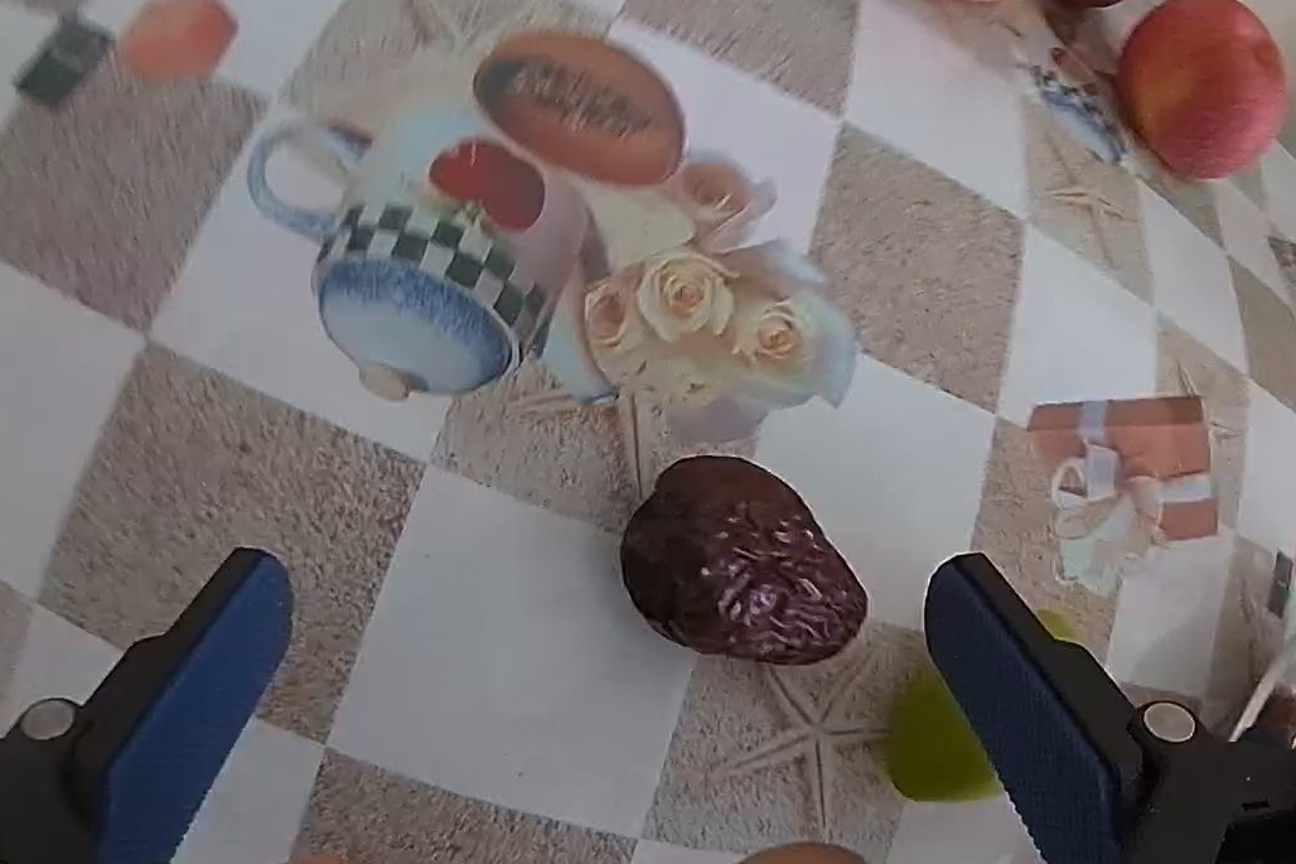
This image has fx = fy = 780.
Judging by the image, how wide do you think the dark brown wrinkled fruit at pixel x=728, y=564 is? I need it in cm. Just about 3.4 centimetres.
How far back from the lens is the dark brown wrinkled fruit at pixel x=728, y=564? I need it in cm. About 12.6 centimetres.
